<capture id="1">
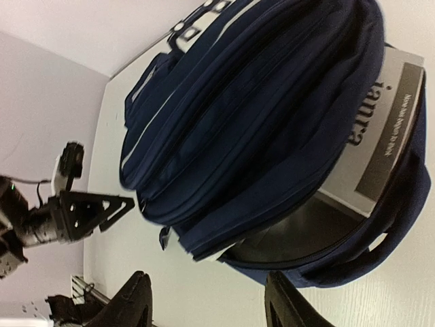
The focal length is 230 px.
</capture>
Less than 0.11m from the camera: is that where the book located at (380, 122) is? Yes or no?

no

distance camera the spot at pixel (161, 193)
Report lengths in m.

0.168

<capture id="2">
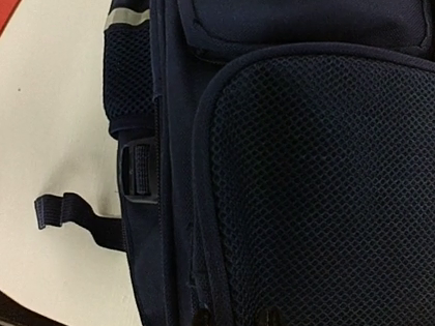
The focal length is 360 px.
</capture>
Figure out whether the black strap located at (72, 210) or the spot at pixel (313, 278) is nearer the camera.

spot at pixel (313, 278)

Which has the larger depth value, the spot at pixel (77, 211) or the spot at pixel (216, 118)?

spot at pixel (77, 211)

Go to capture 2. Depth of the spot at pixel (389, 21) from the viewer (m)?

0.131

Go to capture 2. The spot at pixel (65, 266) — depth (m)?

0.267

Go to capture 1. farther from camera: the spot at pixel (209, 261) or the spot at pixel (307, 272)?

spot at pixel (209, 261)

